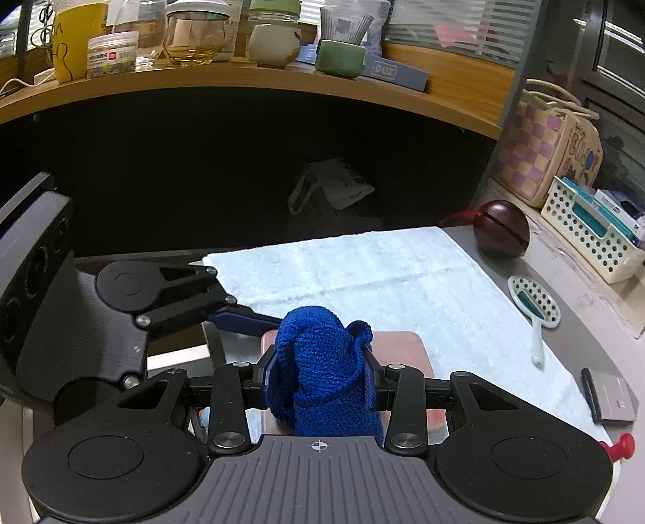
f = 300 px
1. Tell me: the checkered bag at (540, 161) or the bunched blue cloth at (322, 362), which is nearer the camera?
The bunched blue cloth is nearer the lens.
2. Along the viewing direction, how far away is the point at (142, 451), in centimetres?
It's 4.6 centimetres away.
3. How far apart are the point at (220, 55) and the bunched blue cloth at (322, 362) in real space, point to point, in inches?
roughly 18.7 inches
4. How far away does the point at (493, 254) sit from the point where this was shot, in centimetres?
It's about 35.5 centimetres away.
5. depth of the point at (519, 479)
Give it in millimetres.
Maybe 37 millimetres.
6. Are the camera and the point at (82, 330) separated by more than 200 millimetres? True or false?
false
